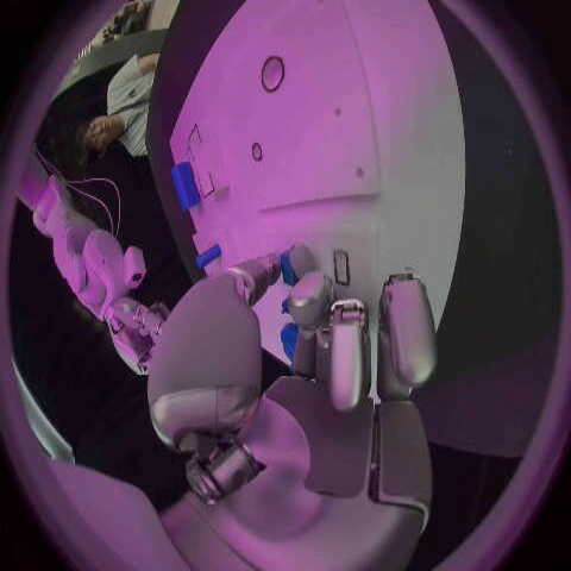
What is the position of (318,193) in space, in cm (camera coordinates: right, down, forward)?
(2.1, -5.0, 10.0)

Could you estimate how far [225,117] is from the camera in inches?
4.61

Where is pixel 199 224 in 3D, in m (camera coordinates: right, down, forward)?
(-0.149, -0.084, 0.241)

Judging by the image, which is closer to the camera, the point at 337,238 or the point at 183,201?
the point at 337,238

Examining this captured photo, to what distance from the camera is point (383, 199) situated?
82 mm

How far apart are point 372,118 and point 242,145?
10.9 centimetres

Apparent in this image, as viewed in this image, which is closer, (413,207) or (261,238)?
(413,207)

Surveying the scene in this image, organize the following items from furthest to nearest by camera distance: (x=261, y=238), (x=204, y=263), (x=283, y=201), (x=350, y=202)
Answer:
(x=204, y=263) → (x=261, y=238) → (x=283, y=201) → (x=350, y=202)

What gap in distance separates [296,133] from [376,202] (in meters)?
0.064

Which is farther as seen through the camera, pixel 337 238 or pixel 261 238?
pixel 261 238

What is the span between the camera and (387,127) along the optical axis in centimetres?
6.3

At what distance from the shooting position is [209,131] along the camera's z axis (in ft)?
0.428

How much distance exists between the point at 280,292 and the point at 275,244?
46mm

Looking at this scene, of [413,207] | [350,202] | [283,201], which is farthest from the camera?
[283,201]

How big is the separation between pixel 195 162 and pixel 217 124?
0.203ft

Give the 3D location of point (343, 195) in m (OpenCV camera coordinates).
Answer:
(0.035, -0.045, 0.091)

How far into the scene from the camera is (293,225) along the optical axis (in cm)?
12.9

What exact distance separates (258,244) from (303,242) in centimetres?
5.7

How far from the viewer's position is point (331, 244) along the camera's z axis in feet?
0.376

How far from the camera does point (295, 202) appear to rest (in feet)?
0.374

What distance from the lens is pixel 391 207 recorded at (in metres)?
0.081

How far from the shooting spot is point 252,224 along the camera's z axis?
0.518ft

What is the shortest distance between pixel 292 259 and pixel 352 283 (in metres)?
0.048
